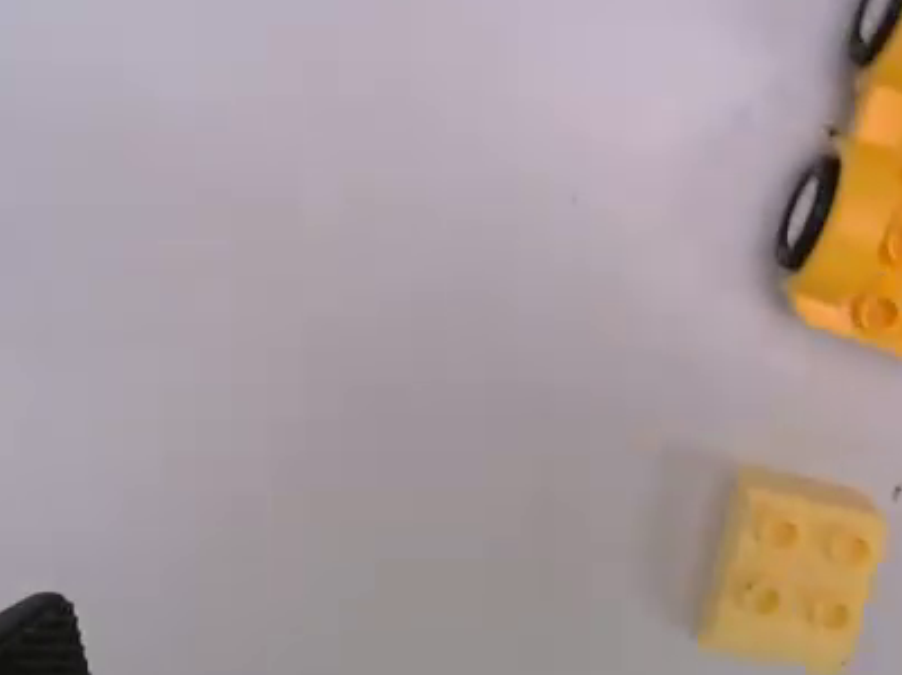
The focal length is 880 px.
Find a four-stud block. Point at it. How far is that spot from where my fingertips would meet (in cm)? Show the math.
Where the fingertips would meet: at (506, 637), depth ≈ 9.5 cm
Four-stud block: at (795, 570), depth ≈ 20.2 cm
Forward = object depth − fingertip depth = 20.2 − 9.5 = 10.7 cm
Right of the fingertips ≈ 6.7 cm
Down from the fingertips ≈ 2.4 cm
Total distance = √(forward² + right² + down²) = √(10.7² + 6.7² + 2.4²) = 12.9 cm
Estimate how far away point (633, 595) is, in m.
0.228
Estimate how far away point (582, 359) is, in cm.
22.1
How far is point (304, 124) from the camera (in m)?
0.219
